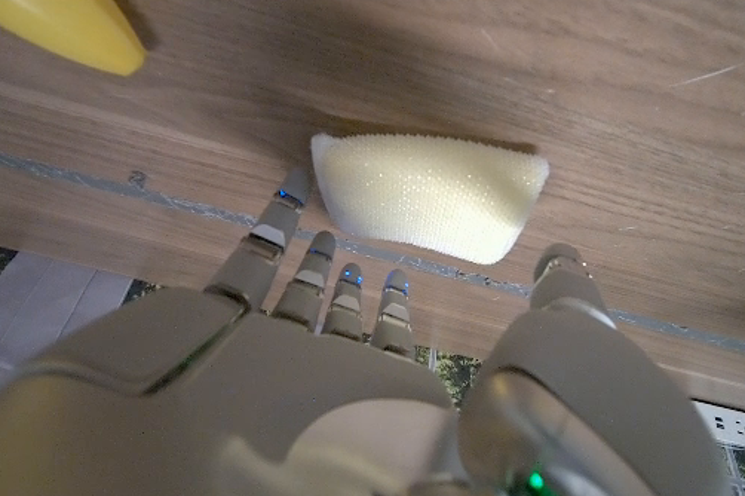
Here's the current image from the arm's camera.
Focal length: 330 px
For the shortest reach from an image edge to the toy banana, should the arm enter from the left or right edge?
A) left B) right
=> A
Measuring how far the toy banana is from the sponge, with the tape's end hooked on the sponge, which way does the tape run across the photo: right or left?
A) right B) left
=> B
